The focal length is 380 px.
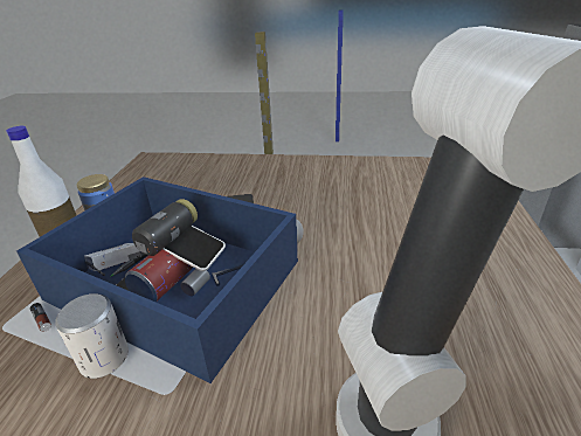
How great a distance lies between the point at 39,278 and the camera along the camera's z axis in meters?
0.676

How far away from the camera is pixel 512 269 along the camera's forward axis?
74.9cm

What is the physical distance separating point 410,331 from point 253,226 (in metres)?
0.463

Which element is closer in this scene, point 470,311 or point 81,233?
point 470,311

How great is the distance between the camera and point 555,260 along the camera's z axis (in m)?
0.767

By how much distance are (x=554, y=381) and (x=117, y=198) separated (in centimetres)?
84.4

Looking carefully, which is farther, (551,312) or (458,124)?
(551,312)

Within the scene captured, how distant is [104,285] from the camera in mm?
579

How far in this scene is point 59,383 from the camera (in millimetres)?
581

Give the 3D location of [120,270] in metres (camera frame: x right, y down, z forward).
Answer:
(-0.346, 0.106, 0.771)

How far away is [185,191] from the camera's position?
2.681ft

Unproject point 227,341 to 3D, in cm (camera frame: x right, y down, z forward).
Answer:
(-9.8, 18.9, 58.9)

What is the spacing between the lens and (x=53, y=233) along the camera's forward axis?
0.700m

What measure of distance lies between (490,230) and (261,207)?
49.5cm

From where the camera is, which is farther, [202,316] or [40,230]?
[40,230]

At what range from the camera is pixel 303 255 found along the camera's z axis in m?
0.808

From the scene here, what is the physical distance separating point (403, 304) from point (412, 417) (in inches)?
5.28
